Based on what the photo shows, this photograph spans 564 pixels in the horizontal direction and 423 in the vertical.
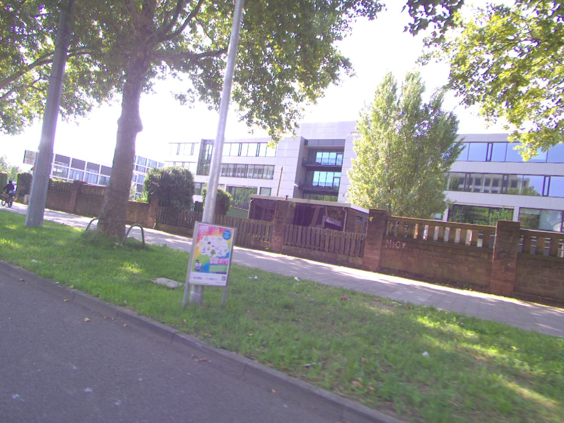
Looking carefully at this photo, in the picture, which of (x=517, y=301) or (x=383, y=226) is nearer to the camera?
(x=517, y=301)

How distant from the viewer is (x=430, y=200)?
27.1 meters

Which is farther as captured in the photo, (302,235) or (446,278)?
(302,235)

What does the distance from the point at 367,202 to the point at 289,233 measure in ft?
36.8

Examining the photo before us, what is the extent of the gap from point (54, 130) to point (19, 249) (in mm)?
7300

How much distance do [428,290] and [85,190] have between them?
2539 cm

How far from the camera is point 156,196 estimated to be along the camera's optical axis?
2192cm

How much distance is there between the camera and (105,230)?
10.1 metres

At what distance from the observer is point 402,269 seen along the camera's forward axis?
1411 centimetres

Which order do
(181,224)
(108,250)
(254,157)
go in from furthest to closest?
(254,157), (181,224), (108,250)

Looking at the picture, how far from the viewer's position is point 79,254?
788 centimetres

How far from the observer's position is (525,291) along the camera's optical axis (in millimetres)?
12014

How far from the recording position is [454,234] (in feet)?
44.2

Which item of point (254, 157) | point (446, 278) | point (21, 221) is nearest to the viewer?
point (446, 278)

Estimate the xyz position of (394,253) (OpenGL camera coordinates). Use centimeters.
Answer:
(464, -168, -1436)

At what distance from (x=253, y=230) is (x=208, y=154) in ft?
171

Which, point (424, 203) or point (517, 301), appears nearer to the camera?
point (517, 301)

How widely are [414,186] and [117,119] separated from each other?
19.3 m

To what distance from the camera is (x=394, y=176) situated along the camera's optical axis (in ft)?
84.9

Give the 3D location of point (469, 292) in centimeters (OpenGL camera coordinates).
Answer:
(654, -271, -1212)

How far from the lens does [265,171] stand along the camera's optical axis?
6061cm

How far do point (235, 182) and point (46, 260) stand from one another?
56.3 metres

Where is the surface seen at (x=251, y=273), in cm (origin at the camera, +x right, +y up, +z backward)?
(-84, -161, -938)
